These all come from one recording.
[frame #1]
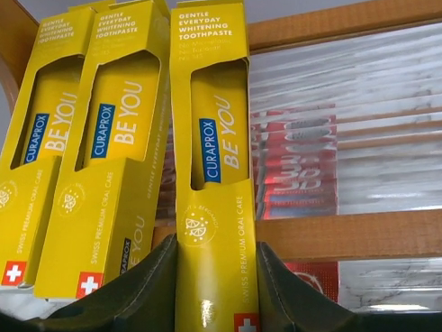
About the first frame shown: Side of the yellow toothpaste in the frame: left.
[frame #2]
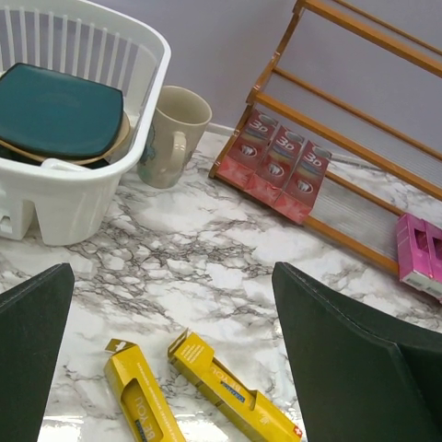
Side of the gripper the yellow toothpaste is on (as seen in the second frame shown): left
